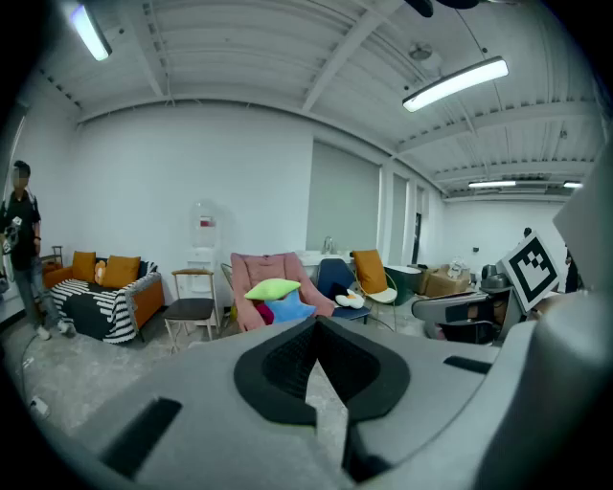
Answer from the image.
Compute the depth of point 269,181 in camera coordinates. 5 feet.
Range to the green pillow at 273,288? 3 feet.
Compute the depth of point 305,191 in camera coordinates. 6 feet.
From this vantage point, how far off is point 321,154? 7 feet.
